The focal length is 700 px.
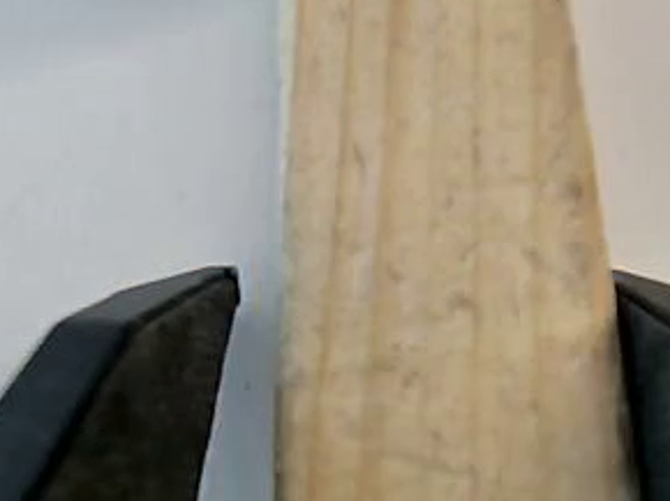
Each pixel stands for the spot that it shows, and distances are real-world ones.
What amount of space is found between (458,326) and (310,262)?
0.065 feet

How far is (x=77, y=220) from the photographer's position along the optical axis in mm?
115

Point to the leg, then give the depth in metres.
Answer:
(440,308), 0.083 metres

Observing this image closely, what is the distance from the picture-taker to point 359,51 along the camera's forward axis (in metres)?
0.094

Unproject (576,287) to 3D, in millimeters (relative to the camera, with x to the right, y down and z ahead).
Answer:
(29, 4, 82)

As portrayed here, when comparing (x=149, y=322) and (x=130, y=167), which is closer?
(x=149, y=322)

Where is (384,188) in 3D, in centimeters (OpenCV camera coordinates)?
(0.6, -0.8, 8.9)

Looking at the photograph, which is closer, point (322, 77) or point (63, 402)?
point (63, 402)

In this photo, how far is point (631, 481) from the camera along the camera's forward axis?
2.98 inches

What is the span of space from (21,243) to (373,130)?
0.061 metres

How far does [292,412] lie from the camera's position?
0.084 metres

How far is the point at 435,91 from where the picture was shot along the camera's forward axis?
0.299 ft

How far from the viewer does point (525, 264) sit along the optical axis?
8.3 cm

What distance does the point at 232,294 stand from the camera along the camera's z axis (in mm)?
94

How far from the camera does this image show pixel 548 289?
0.082 meters

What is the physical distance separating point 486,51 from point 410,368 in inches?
1.69

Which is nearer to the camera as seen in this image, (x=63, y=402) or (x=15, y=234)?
(x=63, y=402)
